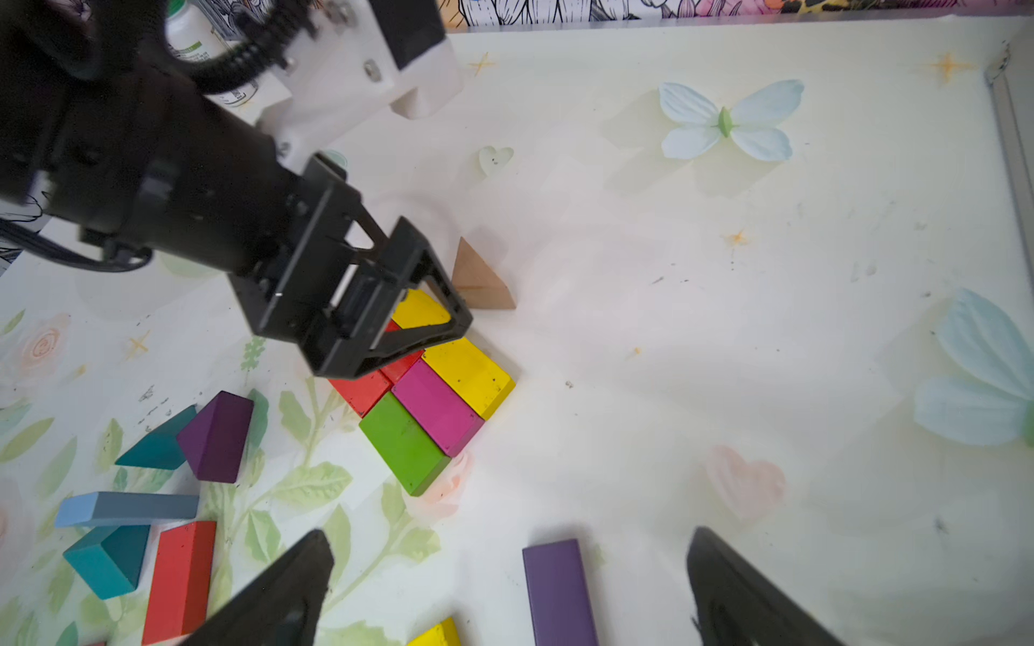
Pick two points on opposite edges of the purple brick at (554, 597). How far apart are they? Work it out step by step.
Actual span ~ 3.0 cm
Endpoints: (529, 602), (588, 591)
Span in pixels = sqrt((588 - 529)**2 + (602 - 591)**2) = 60 px
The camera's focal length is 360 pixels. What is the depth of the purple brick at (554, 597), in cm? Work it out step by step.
Distance from the camera = focal length * actual span / span in pixels = 360 * 3.0 / 60 = 18.0 cm
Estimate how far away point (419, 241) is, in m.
0.149
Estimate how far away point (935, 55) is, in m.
0.266
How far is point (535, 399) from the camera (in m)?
0.237
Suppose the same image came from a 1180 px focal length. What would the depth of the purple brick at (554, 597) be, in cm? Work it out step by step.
Distance from the camera = focal length * actual span / span in pixels = 1180 * 3.0 / 60 = 59.0 cm
